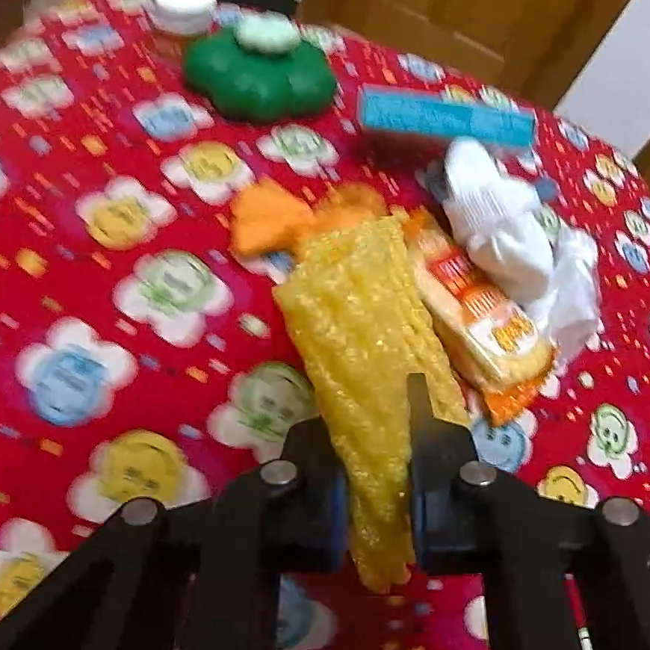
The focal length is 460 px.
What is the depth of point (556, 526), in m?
0.07
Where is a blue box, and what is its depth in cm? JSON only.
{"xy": [444, 121], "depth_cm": 21.6}
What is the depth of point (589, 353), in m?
0.22
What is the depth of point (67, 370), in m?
0.12
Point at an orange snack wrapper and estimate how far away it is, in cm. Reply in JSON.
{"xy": [481, 319], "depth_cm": 17.7}
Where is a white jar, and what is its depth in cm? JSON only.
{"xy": [180, 7], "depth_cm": 22.2}
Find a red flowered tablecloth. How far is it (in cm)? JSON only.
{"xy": [18, 252], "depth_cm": 14.0}
